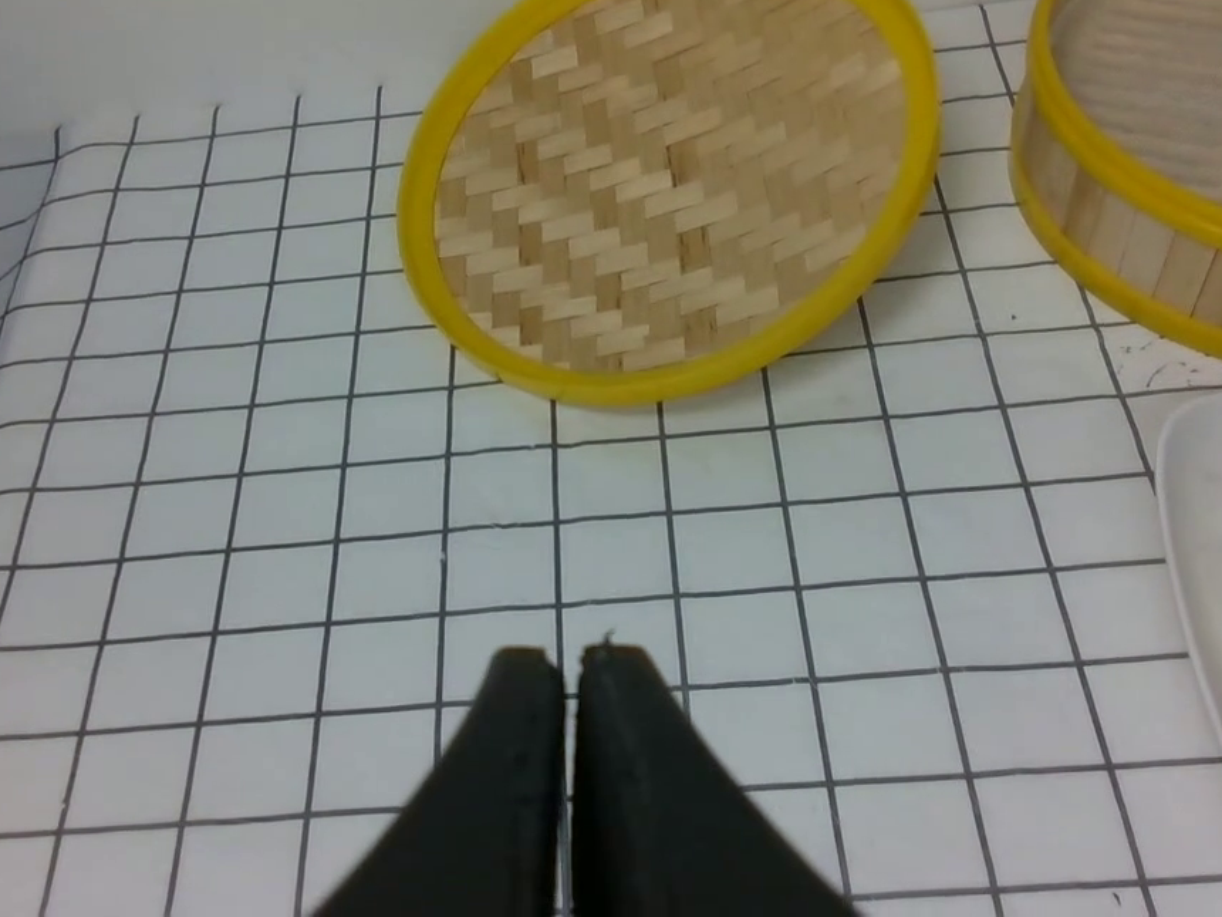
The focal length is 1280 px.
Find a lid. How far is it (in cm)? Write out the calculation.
Position in the image: (678, 144)
Edges: (428, 311), (919, 17)
Size in the image = sqrt((919 - 428)**2 + (311 - 17)**2) = 572 px
Actual size ~ 26.0 cm
Depth = focal length * actual size / size in the image = 1280 * 26.0 / 572 = 58.2 cm
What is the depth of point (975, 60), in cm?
68.2
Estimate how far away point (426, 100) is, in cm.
73.0
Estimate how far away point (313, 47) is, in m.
0.721
